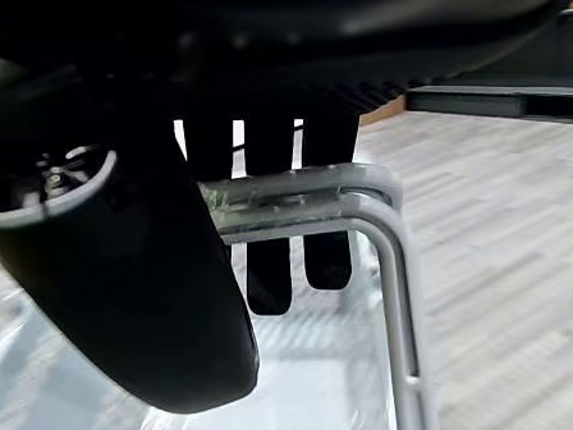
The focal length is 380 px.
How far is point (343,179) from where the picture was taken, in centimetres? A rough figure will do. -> Approximately 10 cm
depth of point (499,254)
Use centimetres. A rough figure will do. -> Approximately 129 cm
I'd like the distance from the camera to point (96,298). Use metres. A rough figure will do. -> Approximately 0.06 m
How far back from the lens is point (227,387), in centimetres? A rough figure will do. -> Approximately 8 cm
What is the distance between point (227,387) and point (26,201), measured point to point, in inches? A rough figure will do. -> Approximately 2 in
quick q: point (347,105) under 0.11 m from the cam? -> Yes
